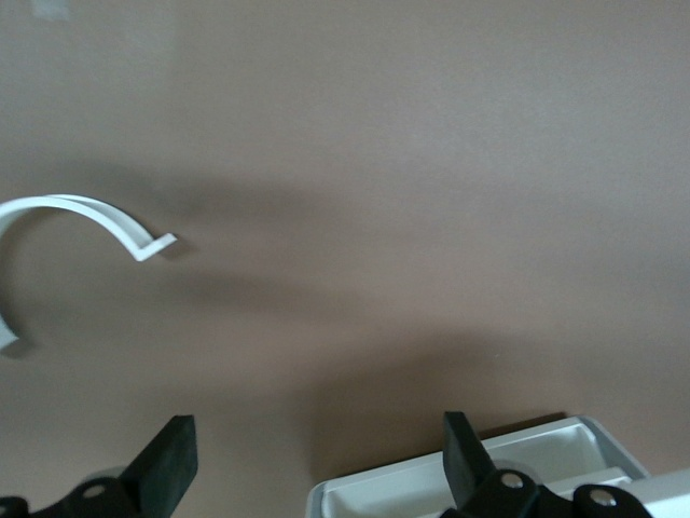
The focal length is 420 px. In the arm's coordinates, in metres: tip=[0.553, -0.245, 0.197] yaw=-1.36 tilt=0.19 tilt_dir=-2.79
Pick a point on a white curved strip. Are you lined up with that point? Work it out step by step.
White curved strip: at (76, 206)
Spot straight below the gripper: (329, 272)
Gap right in the image ≈ -0.194 m
Gap up in the image ≈ 0.064 m
Image right, in the arm's axes = (cos(yaw), sin(yaw)) = (cos(-1.36), sin(-1.36)) = (0.209, -0.978)
Image up, in the arm's axes = (-sin(yaw), cos(yaw)) = (0.978, 0.209)
Move = gap right × image right + gap up × image up = -0.194 × (0.209, -0.978) + 0.064 × (0.978, 0.209) = (0.022, 0.203) m
New position = tip + move = (0.553, -0.245) + (0.022, 0.203) = (0.575, -0.042) m
Distance to move = √(0.022² + 0.203²) = 0.204 m
Lined up (within 0.02 m)? 0.204 ≥ 0.02, so no
